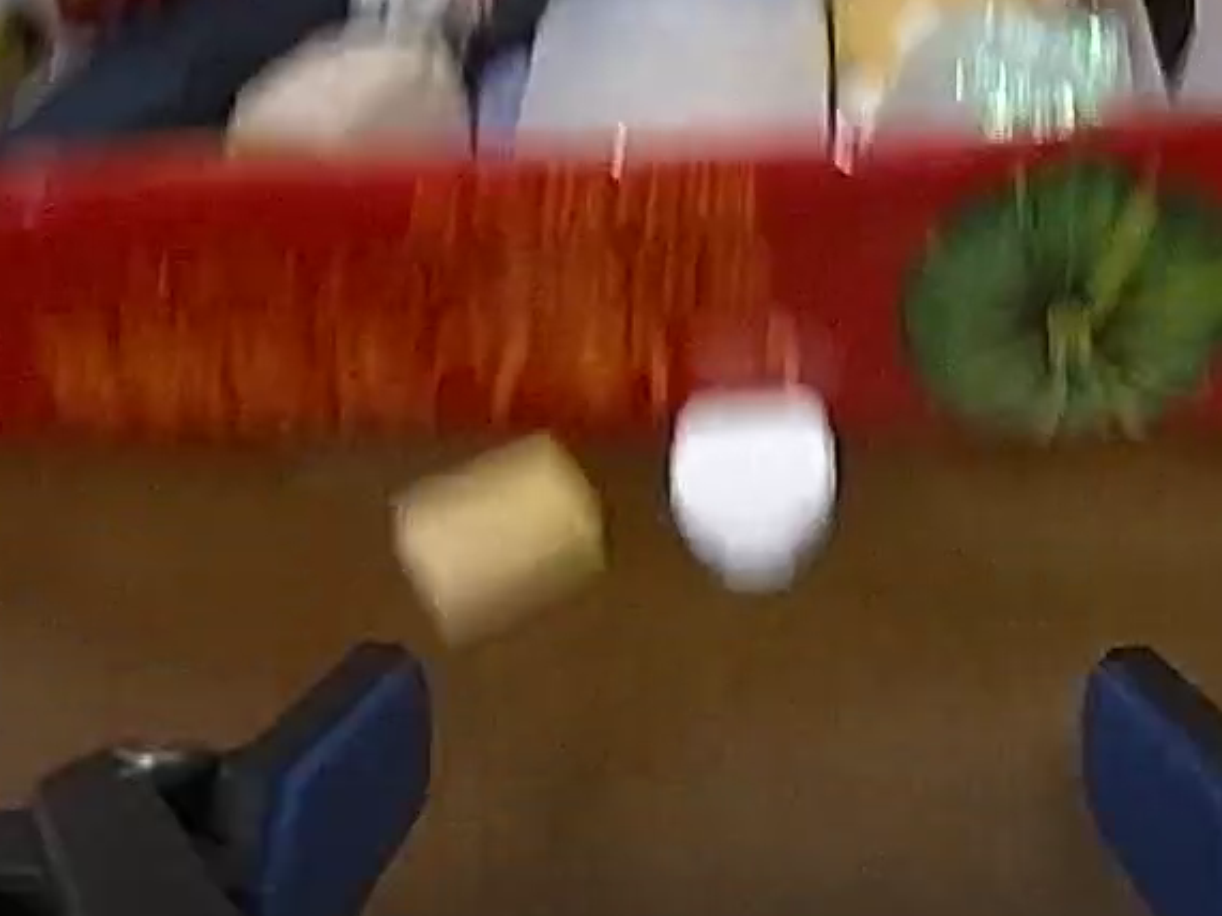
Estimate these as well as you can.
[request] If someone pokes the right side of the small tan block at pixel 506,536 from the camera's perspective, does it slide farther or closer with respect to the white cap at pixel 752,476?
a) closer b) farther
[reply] b
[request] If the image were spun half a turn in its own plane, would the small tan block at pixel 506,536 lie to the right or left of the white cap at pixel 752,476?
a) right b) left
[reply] a
